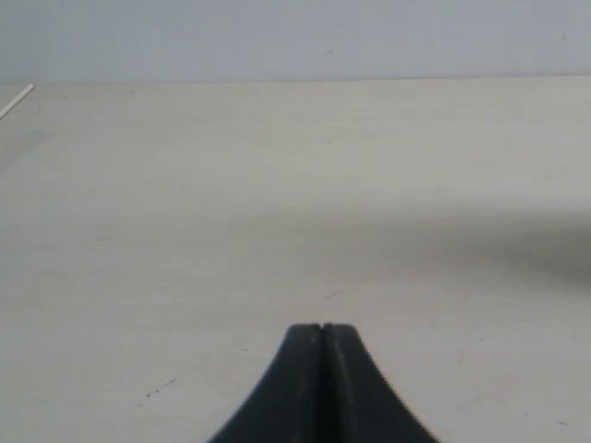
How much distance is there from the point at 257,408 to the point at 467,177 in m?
0.43

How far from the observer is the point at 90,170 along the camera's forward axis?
1.709 feet

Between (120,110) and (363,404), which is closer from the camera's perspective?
(363,404)

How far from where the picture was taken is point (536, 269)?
386 mm

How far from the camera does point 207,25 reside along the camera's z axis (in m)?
0.63

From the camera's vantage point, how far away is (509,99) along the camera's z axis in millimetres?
598

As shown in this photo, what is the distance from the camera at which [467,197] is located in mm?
457

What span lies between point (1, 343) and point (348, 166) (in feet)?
0.95

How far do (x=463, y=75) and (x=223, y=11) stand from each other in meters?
0.27

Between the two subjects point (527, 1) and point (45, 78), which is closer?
point (527, 1)

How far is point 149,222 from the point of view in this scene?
0.45m

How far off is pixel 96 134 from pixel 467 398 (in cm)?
43.2

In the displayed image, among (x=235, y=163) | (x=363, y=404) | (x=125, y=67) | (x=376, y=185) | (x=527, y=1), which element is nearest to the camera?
(x=363, y=404)

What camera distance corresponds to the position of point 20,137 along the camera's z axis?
1.903ft

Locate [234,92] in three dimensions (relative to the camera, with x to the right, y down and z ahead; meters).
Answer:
(-0.068, -0.144, 0.647)

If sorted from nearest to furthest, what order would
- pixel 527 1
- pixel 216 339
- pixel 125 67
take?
pixel 216 339
pixel 527 1
pixel 125 67

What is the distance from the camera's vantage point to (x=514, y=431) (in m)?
0.29

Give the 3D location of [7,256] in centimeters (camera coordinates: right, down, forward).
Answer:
(-20.5, 2.5, 42.9)

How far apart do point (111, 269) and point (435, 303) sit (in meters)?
0.22

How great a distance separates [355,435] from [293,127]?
50.7 cm

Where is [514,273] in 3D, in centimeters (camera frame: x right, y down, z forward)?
(14.6, 3.5, 38.3)

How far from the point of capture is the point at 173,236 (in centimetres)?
43.7

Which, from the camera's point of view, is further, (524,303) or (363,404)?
(524,303)
